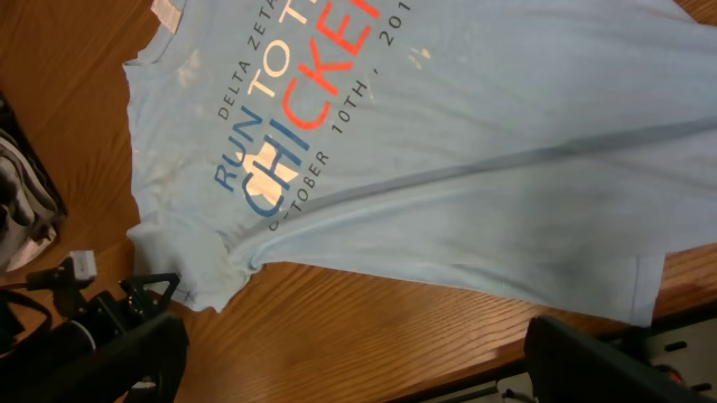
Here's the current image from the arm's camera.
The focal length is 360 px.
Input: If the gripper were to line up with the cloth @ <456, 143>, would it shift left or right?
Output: Pretty sure it's right.
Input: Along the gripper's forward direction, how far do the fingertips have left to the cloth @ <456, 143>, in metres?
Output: Still 0.275 m.
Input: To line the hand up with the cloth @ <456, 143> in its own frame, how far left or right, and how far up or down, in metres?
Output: Go 0.097 m to the right and 0.026 m down.
